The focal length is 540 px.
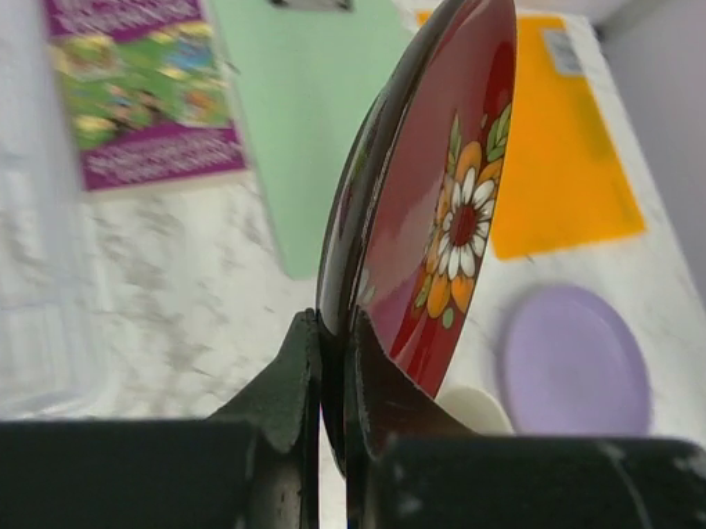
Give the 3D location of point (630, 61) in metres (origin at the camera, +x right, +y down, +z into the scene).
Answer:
(0.424, -0.311, 0.826)

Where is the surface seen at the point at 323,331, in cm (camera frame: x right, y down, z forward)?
(-0.7, 1.5, 12.2)

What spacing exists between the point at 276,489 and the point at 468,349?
0.508 meters

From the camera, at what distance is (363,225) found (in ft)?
0.376

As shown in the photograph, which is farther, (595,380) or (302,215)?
(595,380)

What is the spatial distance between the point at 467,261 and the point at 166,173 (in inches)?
11.01

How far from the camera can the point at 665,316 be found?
26.95 inches

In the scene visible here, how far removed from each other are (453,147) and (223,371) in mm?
298

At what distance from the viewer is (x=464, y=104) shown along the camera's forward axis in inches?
7.43

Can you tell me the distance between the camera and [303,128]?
0.523 metres

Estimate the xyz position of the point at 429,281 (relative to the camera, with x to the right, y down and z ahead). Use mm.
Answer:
(30, 7, 218)

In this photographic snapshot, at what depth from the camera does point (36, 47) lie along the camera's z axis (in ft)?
1.408

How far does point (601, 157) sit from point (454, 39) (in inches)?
25.14

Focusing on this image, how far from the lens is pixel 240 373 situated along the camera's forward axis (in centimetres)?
43.4

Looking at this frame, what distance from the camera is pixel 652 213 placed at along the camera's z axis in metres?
0.732

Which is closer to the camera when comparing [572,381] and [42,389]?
[42,389]

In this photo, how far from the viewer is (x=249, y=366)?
0.439 m

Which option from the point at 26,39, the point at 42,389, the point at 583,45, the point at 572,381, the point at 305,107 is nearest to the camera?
the point at 42,389

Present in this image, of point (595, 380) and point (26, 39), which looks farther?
point (595, 380)

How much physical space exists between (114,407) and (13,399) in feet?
0.213

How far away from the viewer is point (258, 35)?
0.528 meters

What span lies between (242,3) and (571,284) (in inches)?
18.38

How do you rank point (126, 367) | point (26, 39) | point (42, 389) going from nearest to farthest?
1. point (42, 389)
2. point (126, 367)
3. point (26, 39)
